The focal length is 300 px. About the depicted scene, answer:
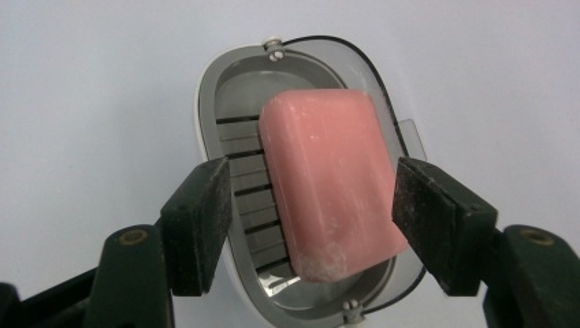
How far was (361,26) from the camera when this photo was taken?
0.633ft

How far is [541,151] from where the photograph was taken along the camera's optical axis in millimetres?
180

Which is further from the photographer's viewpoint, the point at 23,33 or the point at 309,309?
the point at 23,33

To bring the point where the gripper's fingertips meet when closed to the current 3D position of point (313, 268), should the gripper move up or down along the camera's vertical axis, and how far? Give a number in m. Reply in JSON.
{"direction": "down", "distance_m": 0.029}

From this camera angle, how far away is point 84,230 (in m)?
0.170

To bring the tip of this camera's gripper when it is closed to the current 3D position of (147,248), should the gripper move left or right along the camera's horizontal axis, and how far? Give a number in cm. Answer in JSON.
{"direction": "left", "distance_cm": 3.8}

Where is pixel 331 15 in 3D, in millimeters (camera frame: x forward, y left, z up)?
(194, -28, 97)

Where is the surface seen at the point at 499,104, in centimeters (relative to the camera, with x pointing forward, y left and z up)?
(18.5, -13.2, 3.7)

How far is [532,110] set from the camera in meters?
0.184

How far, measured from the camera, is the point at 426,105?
0.184 meters

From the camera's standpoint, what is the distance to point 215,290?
16.5cm

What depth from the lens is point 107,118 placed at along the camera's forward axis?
18.1 centimetres

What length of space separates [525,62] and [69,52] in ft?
0.961

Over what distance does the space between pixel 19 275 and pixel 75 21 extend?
0.519ft

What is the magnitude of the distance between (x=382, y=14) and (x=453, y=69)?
0.190ft

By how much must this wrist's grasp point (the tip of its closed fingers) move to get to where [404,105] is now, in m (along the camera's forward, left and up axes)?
(0.072, -0.062, 0.042)

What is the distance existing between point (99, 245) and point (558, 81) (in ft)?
0.974

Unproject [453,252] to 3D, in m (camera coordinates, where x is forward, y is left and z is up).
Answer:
(0.067, -0.037, -0.020)

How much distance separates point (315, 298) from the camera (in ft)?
0.342

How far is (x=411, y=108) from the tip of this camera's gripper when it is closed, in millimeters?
106

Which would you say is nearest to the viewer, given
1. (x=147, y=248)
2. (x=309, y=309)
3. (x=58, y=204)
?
(x=147, y=248)

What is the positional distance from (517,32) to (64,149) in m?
0.295

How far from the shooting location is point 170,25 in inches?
7.57

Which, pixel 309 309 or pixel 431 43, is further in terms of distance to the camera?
pixel 431 43

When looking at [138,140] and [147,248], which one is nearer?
[147,248]

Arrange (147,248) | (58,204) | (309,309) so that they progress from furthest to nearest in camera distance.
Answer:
(58,204)
(309,309)
(147,248)

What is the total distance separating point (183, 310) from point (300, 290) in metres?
0.093
